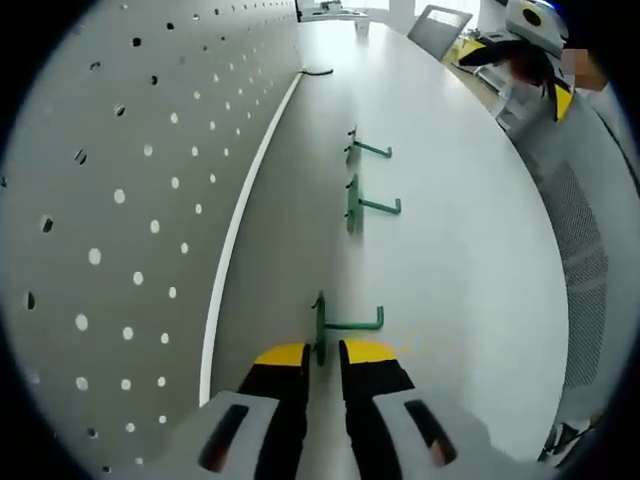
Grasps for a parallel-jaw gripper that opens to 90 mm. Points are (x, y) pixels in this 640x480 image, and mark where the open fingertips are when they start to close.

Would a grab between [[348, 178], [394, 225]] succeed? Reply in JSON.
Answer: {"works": false, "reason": "slips"}

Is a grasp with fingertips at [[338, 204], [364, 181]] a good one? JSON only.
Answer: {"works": false, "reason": "slips"}

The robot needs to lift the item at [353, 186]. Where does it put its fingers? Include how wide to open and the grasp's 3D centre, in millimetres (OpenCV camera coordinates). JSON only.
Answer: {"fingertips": [[331, 197], [373, 198]], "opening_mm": 33, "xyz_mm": [24, -37, 164]}

